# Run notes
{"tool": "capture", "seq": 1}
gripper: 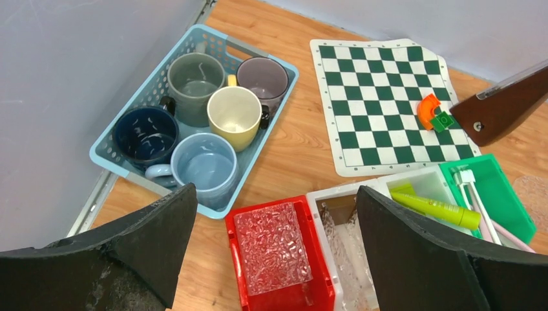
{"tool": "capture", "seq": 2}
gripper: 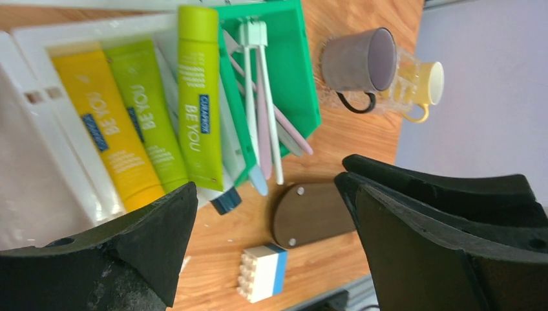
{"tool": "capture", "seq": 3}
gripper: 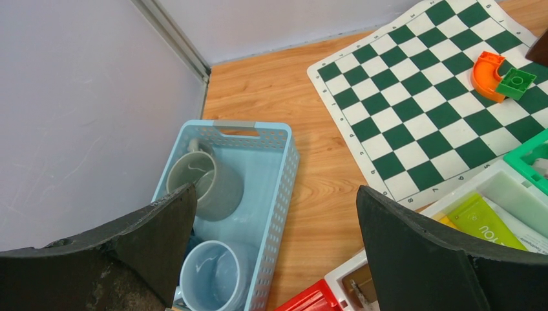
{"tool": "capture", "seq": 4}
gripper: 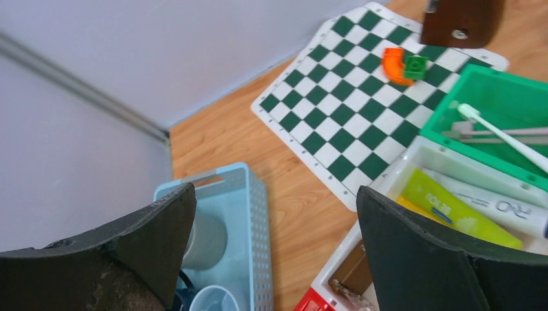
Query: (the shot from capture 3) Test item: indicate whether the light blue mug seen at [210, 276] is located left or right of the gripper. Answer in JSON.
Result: {"answer": "left"}
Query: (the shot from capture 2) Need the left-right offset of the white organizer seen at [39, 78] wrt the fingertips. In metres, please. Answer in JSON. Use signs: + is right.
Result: {"right_m": -0.135}
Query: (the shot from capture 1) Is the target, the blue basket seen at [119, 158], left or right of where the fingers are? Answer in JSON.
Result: {"answer": "left"}
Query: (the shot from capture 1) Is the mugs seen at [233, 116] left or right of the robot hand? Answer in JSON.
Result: {"answer": "left"}
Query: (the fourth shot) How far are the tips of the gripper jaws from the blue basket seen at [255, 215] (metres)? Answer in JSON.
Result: {"answer_m": 0.307}
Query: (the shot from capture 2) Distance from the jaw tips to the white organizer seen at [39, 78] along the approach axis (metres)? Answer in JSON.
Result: {"answer_m": 0.054}
